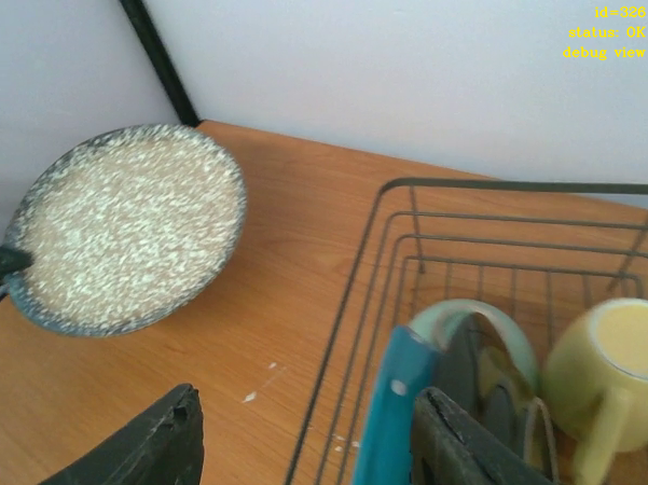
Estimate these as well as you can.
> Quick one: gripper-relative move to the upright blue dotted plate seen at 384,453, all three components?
3.3cm to the right / 8.4cm down / 5.1cm forward.
